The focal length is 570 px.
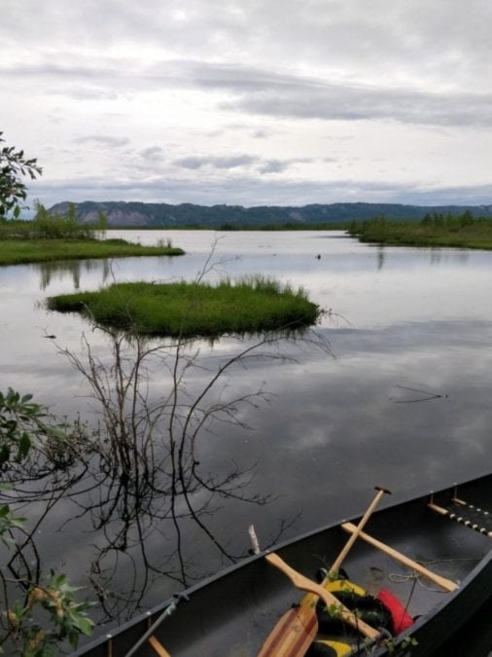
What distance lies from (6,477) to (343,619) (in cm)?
759

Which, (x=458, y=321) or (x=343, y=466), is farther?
(x=458, y=321)

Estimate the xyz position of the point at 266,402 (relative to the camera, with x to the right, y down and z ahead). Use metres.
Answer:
(0.57, 2.03, 15.75)

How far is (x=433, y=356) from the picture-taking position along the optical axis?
68.9ft

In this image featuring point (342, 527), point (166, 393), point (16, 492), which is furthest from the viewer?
point (166, 393)

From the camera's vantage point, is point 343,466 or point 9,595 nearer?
point 9,595

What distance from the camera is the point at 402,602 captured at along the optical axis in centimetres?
721

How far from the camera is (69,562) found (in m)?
8.68

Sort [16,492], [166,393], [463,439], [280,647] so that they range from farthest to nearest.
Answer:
[166,393] → [463,439] → [16,492] → [280,647]

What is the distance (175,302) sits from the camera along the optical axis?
26500 mm

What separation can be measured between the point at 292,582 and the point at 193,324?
16.6 metres

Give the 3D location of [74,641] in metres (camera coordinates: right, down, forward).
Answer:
(-0.88, 1.60, 2.93)

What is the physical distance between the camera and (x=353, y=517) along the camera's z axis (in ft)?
25.5

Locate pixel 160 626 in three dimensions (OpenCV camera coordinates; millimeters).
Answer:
(-850, 2973, 5727)

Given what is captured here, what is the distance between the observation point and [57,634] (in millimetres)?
3100

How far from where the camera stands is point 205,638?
6113mm

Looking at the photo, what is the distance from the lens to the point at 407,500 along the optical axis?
833 centimetres

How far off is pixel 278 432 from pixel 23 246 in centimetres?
6627

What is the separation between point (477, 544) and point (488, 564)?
2.04 metres

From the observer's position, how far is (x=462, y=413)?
48.9 ft

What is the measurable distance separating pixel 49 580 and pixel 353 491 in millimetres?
8439

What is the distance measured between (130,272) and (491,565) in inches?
1781
